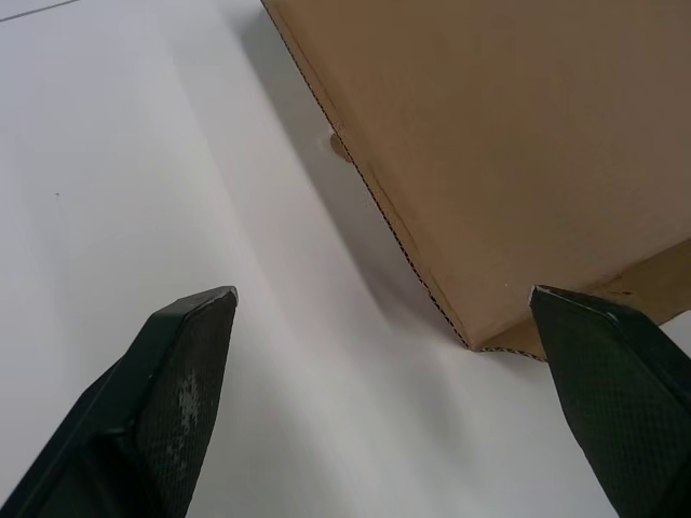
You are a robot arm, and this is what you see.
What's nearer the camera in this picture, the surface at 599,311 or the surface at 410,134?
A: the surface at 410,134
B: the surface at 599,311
B
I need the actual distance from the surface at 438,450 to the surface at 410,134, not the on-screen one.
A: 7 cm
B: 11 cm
B
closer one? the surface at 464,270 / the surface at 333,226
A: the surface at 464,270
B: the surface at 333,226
A
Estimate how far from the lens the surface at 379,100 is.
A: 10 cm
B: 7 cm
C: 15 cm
C
